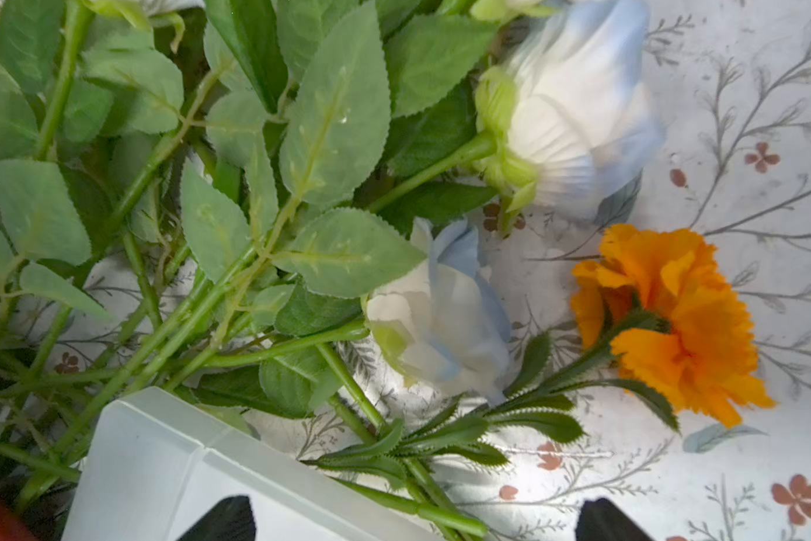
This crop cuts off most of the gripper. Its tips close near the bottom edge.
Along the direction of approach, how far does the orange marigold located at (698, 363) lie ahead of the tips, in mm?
Around 48 mm
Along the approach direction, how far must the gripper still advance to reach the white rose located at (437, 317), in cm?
Around 5.5 cm
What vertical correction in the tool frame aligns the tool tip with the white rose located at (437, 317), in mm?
Up 21 mm
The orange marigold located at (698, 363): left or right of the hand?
Right
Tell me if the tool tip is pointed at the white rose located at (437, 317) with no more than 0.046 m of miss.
Yes
